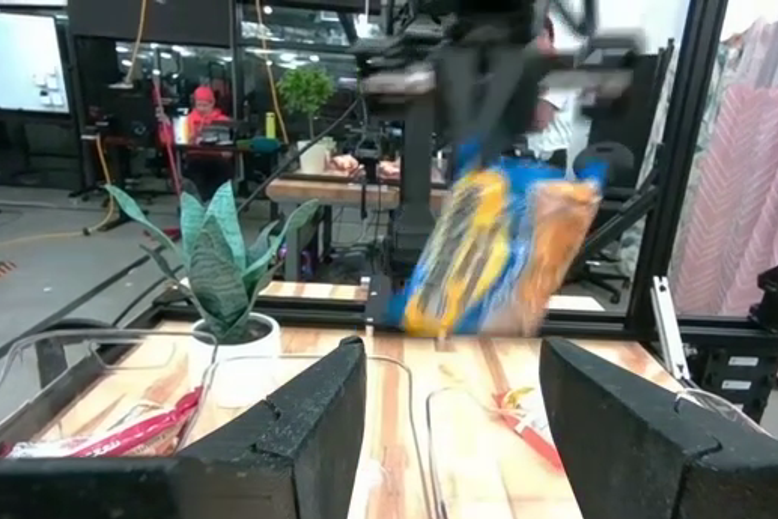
From the hand's current position, the red Maruchan packet near column 136, row 443 is to the left.
To bring the jaws onto the red Maruchan packet near column 136, row 443 vertically in the wrist view, the gripper should travel 21.8cm down.
The z-distance from the camera to the red Maruchan packet near column 136, row 443 is 40.9cm.
